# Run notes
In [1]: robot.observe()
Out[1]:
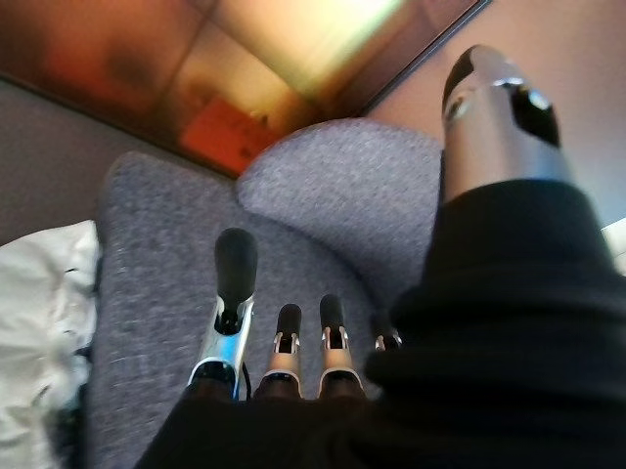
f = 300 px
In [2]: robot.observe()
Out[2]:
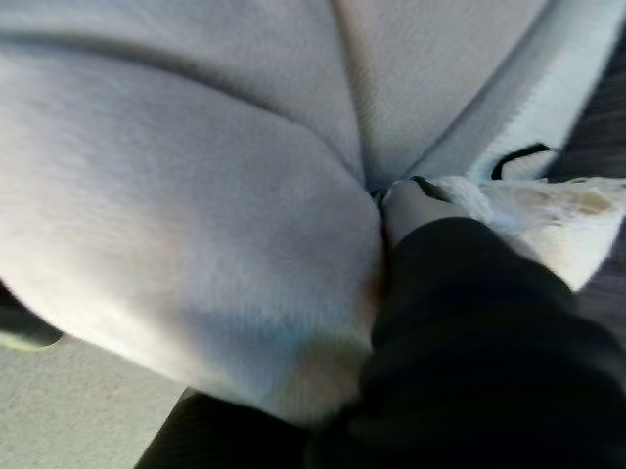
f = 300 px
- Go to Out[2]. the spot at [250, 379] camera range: 0.062 m
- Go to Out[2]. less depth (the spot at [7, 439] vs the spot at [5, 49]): the spot at [5, 49]
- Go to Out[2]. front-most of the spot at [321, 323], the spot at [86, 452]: the spot at [321, 323]
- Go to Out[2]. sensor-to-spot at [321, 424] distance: 0.061 m
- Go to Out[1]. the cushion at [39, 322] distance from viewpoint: 0.286 m
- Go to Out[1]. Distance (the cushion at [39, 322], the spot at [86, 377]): 0.070 m
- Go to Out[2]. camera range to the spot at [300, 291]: 0.062 m
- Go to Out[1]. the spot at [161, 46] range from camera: 0.773 m
